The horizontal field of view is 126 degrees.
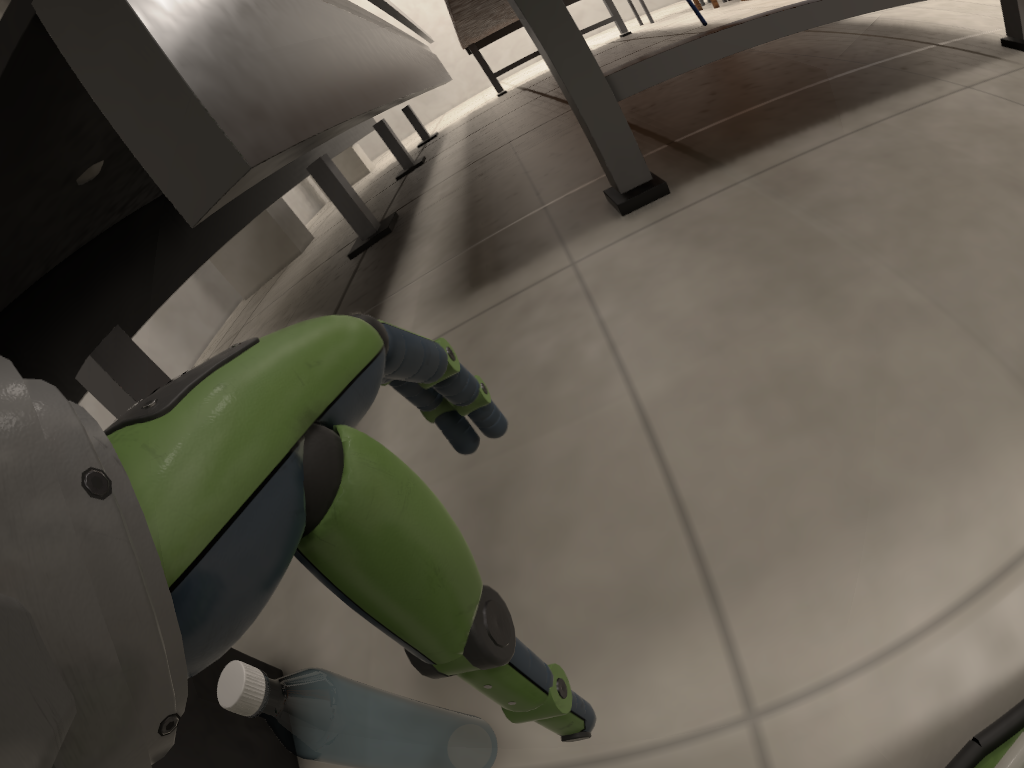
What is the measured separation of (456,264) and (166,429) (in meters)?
1.212

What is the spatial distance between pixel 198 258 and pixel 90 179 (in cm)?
89.7

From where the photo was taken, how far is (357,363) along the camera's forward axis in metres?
0.100

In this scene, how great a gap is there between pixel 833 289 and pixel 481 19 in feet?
10.138

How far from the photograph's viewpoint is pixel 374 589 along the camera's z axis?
78 mm

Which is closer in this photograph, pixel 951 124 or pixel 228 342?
pixel 951 124

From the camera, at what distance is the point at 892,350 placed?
0.395 metres

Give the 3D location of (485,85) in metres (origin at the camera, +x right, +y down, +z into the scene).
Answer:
(-0.491, -5.535, 7.376)

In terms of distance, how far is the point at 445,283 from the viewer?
3.802 ft

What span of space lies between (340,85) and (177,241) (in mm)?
1239

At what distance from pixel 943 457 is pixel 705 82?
167.3 centimetres

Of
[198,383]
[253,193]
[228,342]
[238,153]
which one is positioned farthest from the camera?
[228,342]

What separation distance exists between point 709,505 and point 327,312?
1528mm

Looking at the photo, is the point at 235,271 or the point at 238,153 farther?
the point at 235,271

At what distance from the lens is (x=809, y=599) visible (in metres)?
0.300

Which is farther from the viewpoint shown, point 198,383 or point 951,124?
point 951,124

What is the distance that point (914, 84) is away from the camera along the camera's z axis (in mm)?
708

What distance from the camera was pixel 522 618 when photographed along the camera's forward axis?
43.3cm

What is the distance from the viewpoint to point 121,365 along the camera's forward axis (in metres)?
0.623

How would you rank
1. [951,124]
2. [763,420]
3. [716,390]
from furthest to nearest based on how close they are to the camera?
[951,124], [716,390], [763,420]

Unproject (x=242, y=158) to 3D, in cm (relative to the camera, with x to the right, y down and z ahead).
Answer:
(-25.5, -21.3, 35.2)

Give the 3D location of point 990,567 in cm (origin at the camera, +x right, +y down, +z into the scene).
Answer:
(38.9, 14.9, 21.0)

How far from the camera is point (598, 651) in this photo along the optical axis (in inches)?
14.56
